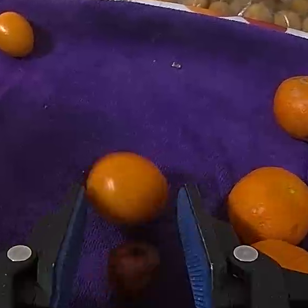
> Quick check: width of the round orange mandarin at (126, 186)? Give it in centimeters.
Close to 2.7 cm.
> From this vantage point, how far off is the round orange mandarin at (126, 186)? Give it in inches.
Somewhere near 4.4 in.
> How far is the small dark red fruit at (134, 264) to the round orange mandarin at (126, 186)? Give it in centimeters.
Best guess: 3.0 cm.
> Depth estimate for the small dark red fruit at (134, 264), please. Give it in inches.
Approximately 4.3 in.
